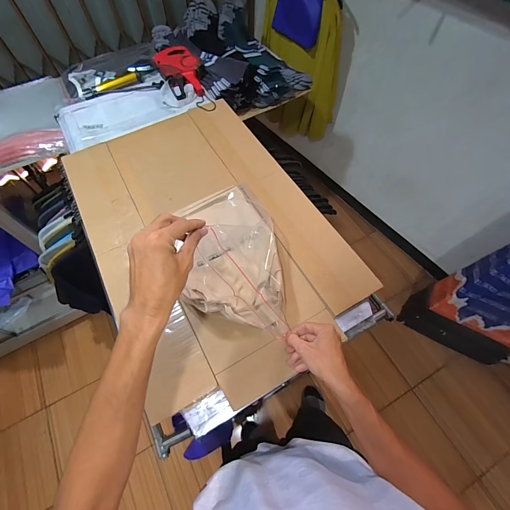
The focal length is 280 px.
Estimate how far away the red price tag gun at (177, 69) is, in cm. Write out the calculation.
Edge pixels: (153, 61), (203, 89)
True size ≈ 18.9 cm
Size in the image = √((203 - 153)² + (89 - 61)²) = 57 px
Distance from the camera = focal length · true size / size in the image = 280 · 18.9 / 57 = 92.8 cm
